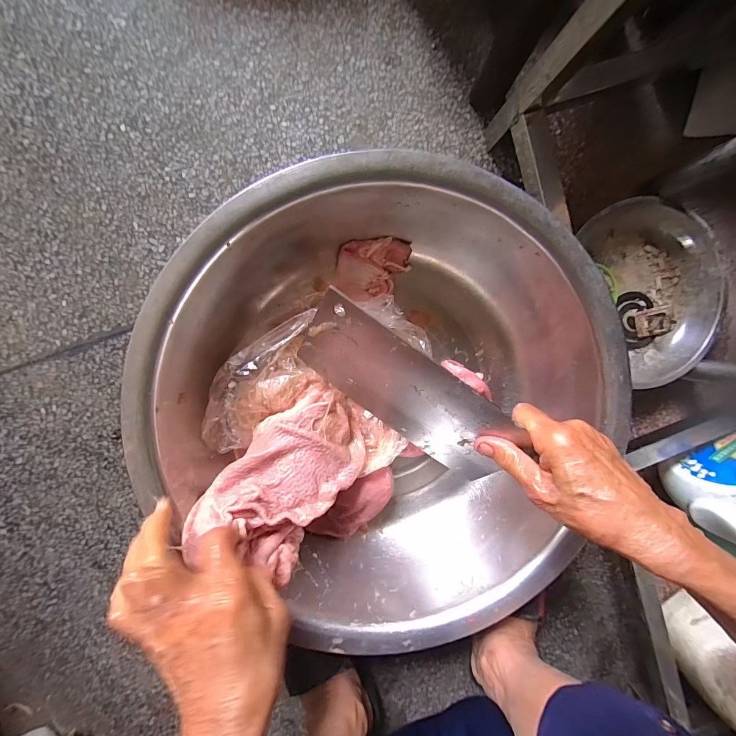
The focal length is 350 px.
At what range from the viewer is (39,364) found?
0.39 m

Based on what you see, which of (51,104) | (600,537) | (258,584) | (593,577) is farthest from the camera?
(593,577)

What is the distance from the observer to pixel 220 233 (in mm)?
275

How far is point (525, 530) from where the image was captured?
37.4 centimetres

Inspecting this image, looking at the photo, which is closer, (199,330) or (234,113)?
(199,330)

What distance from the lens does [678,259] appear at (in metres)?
0.44

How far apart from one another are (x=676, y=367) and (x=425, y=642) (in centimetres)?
42.9

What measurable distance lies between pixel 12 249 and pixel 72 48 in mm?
213

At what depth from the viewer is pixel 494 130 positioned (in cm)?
39.0

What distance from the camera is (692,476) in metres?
0.41

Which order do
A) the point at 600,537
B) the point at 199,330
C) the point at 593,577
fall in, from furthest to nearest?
the point at 593,577, the point at 199,330, the point at 600,537

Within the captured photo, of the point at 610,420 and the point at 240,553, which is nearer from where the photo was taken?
the point at 240,553

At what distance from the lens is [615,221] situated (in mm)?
423

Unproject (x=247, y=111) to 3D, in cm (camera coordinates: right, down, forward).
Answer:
(-12.9, -27.3, 37.5)

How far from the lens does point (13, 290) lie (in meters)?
0.38

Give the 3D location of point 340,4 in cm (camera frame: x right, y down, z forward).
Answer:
(-2.9, -38.5, 37.2)

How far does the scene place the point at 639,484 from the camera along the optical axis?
0.814 feet

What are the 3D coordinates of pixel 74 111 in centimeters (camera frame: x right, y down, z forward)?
(-30.3, -26.5, 36.3)

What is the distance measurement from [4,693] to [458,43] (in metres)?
0.93

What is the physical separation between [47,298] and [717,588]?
0.62m

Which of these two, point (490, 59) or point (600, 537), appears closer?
point (600, 537)

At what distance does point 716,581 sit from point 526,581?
6.28 inches

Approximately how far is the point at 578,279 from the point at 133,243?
44.8 centimetres
